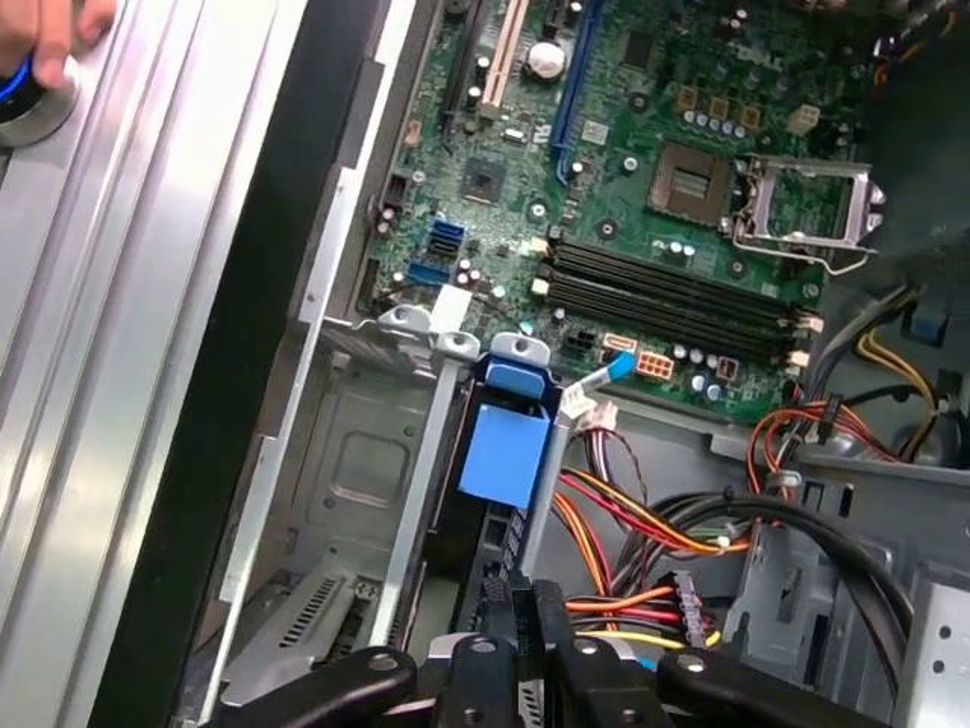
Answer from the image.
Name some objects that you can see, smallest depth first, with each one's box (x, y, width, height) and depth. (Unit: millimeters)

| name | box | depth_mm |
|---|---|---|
| black RAM slot | [547, 276, 243, 86] | 314 |
| green motherboard | [362, 0, 508, 423] | 315 |
| black RAM slot | [553, 243, 238, 77] | 316 |

